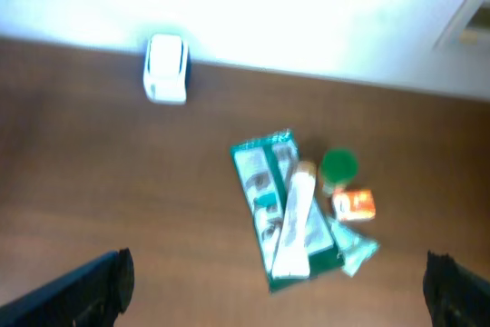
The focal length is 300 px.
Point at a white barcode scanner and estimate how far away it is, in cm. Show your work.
Position in the image: (166, 72)
Edge pixels: (162, 102), (171, 35)
Span in pixels = sqrt((171 - 162)**2 + (102 - 35)**2) = 68 px
Physical span ~ 15.1 cm
Depth = focal length * physical span / span in pixels = 300 * 15.1 / 68 = 66.6 cm
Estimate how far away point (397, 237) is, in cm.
57.4
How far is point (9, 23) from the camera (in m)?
0.713
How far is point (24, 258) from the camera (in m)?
0.510
